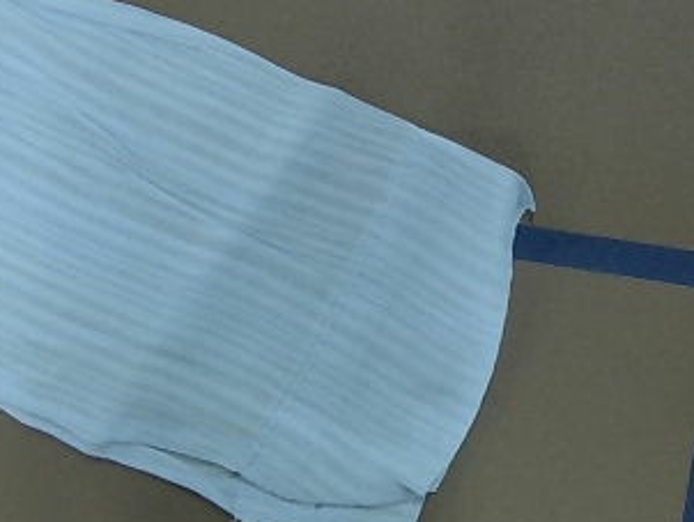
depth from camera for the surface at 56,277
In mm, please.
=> 317 millimetres or so.
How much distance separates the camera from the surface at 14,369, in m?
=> It's roughly 0.318 metres from the lens.
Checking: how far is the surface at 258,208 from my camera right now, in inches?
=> It's about 12.1 inches away.
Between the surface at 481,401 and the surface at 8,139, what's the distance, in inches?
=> 6.1 inches
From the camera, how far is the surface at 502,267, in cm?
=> That's 29.3 centimetres.
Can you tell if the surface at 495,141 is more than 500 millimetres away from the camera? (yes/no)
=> No
